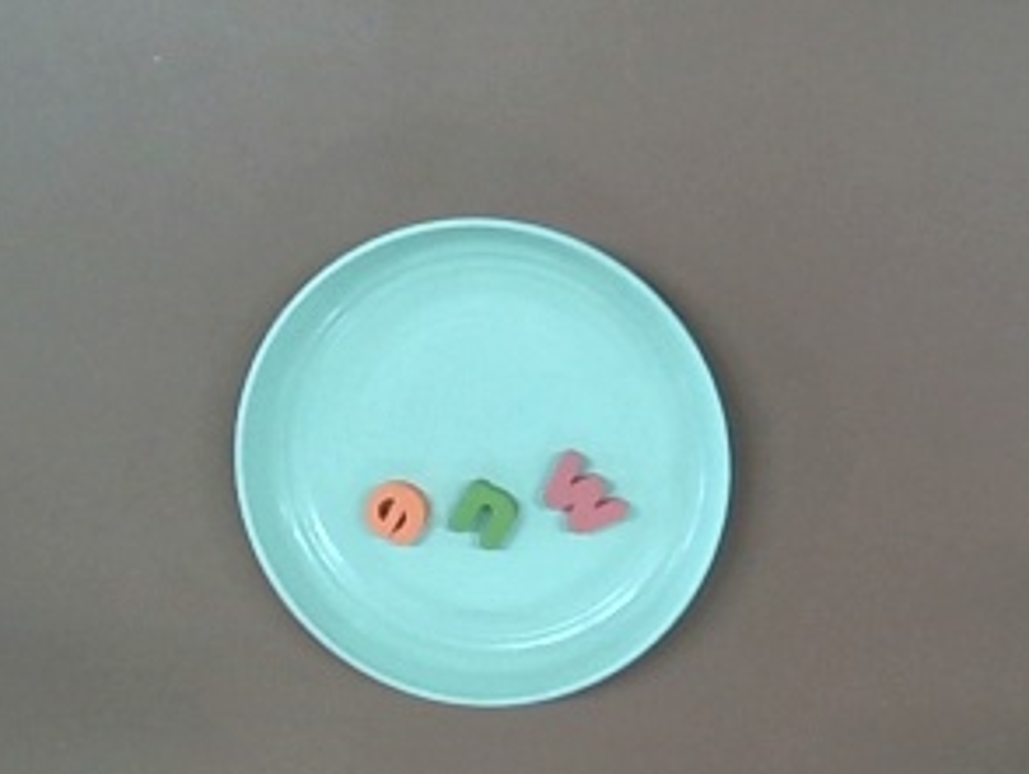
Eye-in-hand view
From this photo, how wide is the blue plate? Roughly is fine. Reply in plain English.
Just about 198 millimeters.
